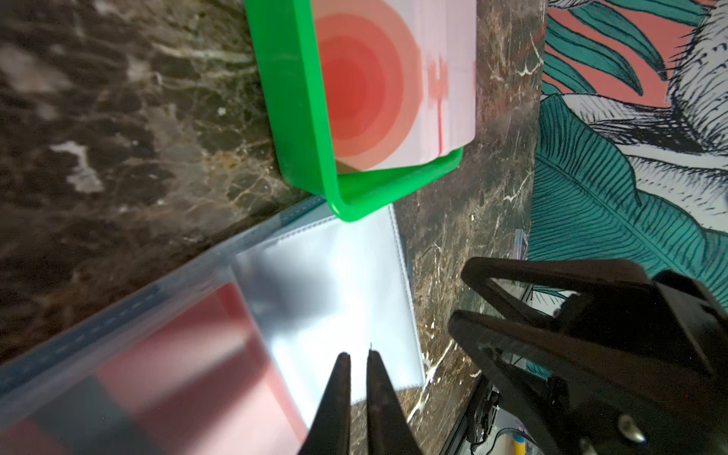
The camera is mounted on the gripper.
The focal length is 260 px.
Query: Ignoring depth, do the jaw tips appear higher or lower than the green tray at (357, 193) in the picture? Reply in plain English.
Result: In the picture, the jaw tips appear lower than the green tray at (357, 193).
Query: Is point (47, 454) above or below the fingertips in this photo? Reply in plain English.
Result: Point (47, 454) appears below the fingertips in the photo.
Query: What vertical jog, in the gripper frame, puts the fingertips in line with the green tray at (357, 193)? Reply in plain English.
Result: In the gripper's own frame, the vertical correction needed to align with the green tray at (357, 193) is 5.7 cm up.
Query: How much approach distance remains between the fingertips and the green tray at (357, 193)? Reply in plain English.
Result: The forward distance from the fingertips along the gripper's axis to the green tray is 1.8 cm.
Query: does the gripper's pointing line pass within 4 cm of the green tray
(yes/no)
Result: no
